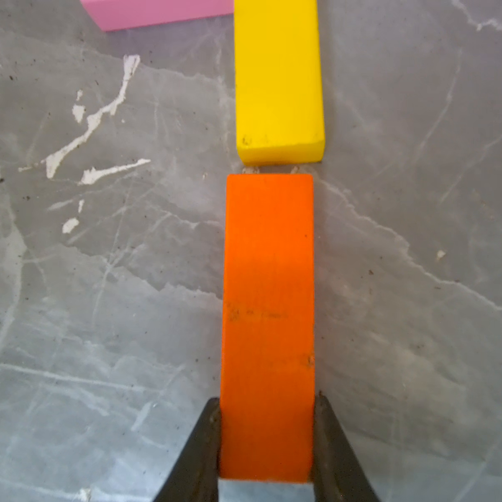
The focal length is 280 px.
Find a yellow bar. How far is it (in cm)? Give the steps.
Position in the image: (278, 78)
Endpoints: (235, 83), (322, 81)
Apparent size = sqrt((322 - 235)^2 + (83 - 81)^2) = 87 px
Actual size: about 2.9 cm
Distance = focal length * actual size / apparent size = 280 * 2.9 / 87 = 9.3 cm
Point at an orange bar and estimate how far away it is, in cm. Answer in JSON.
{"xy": [268, 304], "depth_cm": 8.8}
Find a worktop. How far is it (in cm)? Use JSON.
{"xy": [25, 304], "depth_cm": 11.3}
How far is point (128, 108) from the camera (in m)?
0.118
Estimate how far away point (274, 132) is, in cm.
9.3
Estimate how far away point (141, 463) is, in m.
0.102
